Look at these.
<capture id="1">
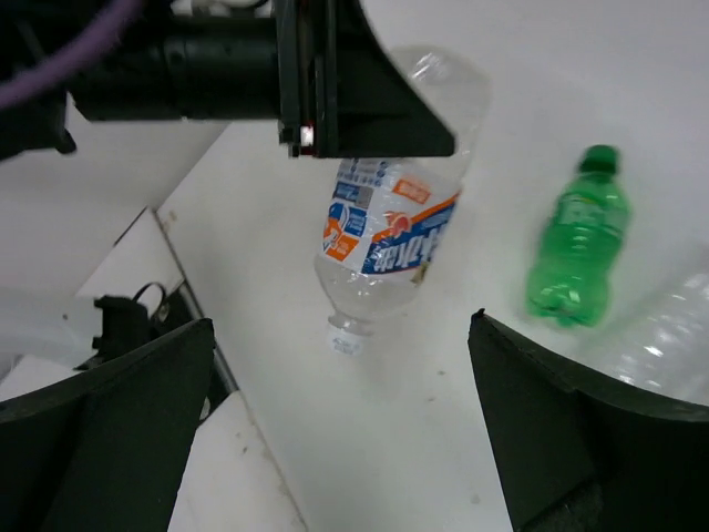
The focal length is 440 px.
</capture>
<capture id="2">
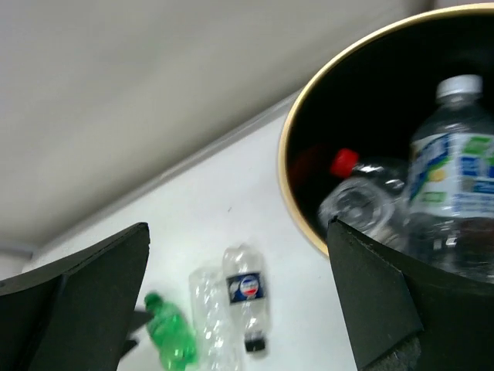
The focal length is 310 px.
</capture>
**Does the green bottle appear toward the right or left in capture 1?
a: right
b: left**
a

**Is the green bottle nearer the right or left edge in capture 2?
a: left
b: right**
a

